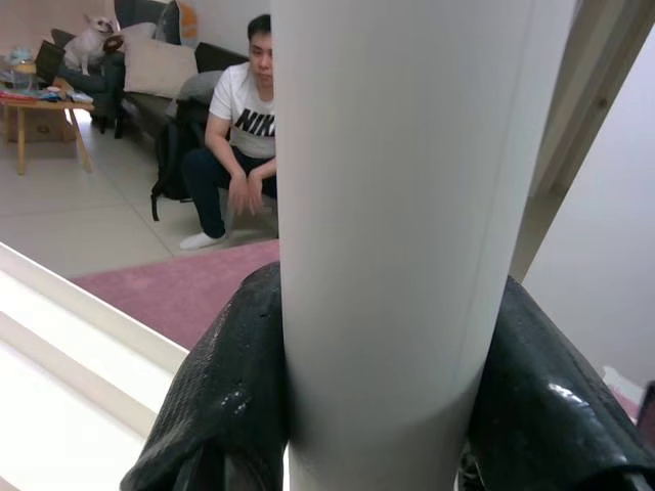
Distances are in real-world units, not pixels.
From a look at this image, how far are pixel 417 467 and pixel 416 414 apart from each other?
1.0 cm

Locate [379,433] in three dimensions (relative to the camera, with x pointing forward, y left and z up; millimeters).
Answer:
(63, -7, -28)

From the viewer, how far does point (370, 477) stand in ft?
0.214

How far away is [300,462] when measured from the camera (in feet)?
0.229

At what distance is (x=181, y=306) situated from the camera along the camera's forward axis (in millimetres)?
438

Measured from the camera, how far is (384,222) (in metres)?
0.053

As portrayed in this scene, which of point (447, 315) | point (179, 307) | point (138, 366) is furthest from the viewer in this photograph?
point (179, 307)

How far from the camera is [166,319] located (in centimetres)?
41.6

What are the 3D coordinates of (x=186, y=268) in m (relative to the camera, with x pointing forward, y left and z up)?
(0.497, 0.173, -0.026)

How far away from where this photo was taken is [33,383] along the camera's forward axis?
0.306 meters

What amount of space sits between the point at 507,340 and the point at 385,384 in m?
0.019

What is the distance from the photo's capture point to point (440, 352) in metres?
0.058

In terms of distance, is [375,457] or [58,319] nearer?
[375,457]

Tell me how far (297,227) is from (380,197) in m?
0.013

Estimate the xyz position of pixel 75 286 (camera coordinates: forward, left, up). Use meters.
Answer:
(0.342, 0.211, -0.033)

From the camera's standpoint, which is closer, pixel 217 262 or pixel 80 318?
pixel 80 318

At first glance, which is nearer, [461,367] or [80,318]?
[461,367]

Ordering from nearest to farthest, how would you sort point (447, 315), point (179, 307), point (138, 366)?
point (447, 315) → point (138, 366) → point (179, 307)

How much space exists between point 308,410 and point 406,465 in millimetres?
17

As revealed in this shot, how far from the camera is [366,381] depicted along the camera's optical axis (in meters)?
0.060

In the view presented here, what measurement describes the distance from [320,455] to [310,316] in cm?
2.5

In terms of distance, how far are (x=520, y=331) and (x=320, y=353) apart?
0.030 m

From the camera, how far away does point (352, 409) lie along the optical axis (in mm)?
63
